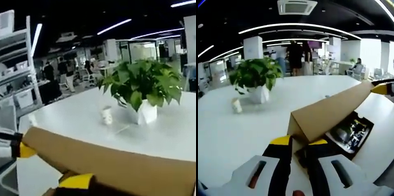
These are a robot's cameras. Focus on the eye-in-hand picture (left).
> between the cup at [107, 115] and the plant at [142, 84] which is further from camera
the cup
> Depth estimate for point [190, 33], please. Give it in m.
approx. 4.33 meters
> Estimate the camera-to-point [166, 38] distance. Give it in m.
approx. 5.31 meters
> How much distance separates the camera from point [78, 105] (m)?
approx. 1.27 meters
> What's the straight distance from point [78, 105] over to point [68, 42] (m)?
approx. 5.70 meters
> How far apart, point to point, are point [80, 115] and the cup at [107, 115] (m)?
approx. 0.30 meters
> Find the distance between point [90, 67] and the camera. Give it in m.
approx. 5.67 meters
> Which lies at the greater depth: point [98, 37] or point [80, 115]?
point [98, 37]
